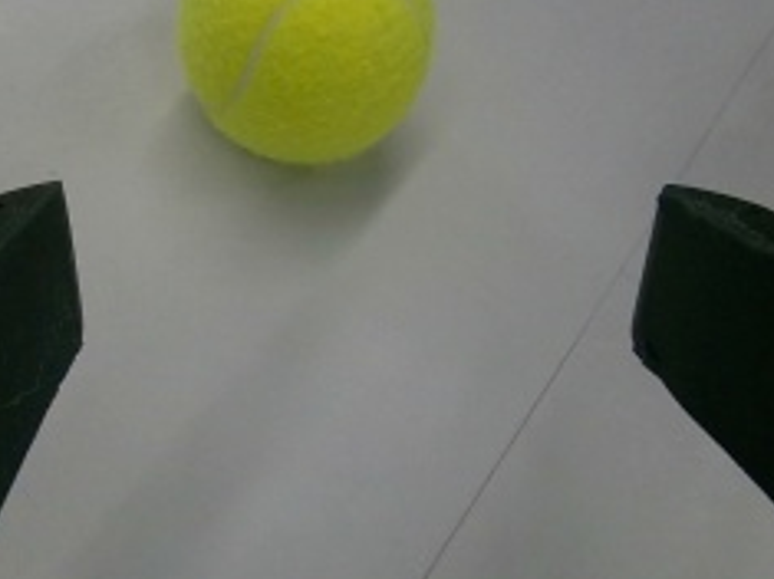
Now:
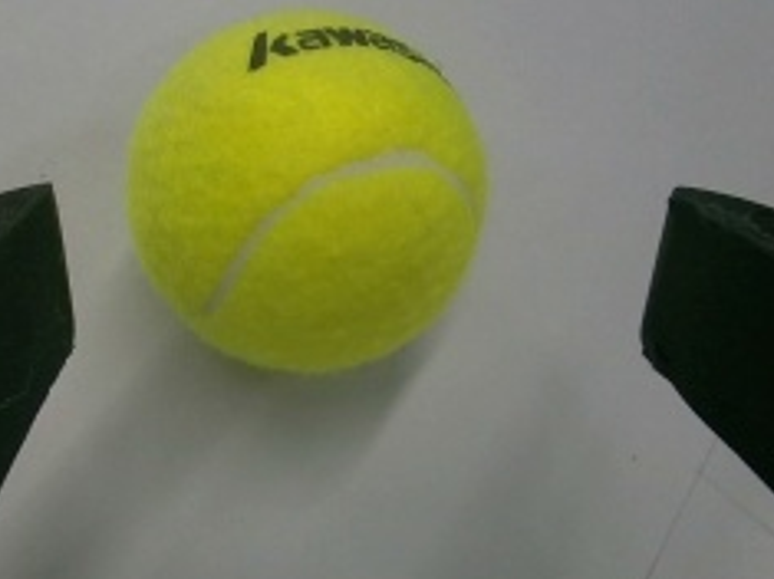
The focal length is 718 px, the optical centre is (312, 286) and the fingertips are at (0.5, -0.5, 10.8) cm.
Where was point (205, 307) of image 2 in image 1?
[235, 89]
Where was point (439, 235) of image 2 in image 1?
[395, 31]
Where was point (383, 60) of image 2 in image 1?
out of view
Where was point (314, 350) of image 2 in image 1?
[312, 119]
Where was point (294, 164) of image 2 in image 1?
out of view
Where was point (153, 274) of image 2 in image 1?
[198, 77]
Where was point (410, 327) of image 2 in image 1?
[380, 108]
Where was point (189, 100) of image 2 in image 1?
out of view
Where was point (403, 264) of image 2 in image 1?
[370, 47]
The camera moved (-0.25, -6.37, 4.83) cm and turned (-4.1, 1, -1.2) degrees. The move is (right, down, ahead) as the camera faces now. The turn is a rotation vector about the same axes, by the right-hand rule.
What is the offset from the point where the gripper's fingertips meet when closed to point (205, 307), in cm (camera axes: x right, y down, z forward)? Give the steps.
Match in image 1: (235, 89)
Lens distortion: small
With the camera's turn undone = (235, 89) rotated by (4.1, -1, 1.2) degrees = (225, 30)
Parallax in y = 30 - 307 = -277 px
Pixels from centre = 30 - 286 = -256 px
Depth = (focal length * move down - pixels from centre * move ahead) / parallax = (718 * (-6.37) - (-256) * 4.83) / (-277) = (-4573.66 - (-1236.48)) / (-277) = -3337.18 / (-277) = 12.0 cm
Right of the camera = (x - centre x) * depth / focal length = (205 - 312) * 12.0 / 718 = -1.8 cm
Down from the camera = (y - centre y) * depth / focal length = (307 - 286) * 12.0 / 718 = 0.4 cm
From the fingertips = (right, down, depth) - fingertips = (-1.8, 0.4, 12.0) - (0.5, -0.5, 10.8) = (-2.3, 0.9, 1.2) cm
If I closed now, would that point be between the fingertips? maybe
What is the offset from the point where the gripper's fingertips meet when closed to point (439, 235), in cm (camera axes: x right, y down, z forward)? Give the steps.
Match in image 1: (395, 31)
Lens distortion: small
With the camera's turn undone = (395, 31) rotated by (4.1, -1, 1.2) degrees = (391, -26)
Parallax in y = -26 - 235 = -261 px
Pixels from centre = -26 - 286 = -312 px
Depth = (focal length * move down - pixels from centre * move ahead) / parallax = (718 * (-6.37) - (-312) * 4.83) / (-261) = (-4573.66 - (-1506.96)) / (-261) = -3066.7 / (-261) = 11.7 cm
Right of the camera = (x - centre x) * depth / focal length = (439 - 312) * 11.7 / 718 = 2.1 cm
Down from the camera = (y - centre y) * depth / focal length = (235 - 286) * 11.7 / 718 = -0.8 cm
From the fingertips = (right, down, depth) - fingertips = (2.1, -0.8, 11.7) - (0.5, -0.5, 10.8) = (1.6, -0.3, 0.9) cm
If I closed now, would that point be between the fingertips? maybe
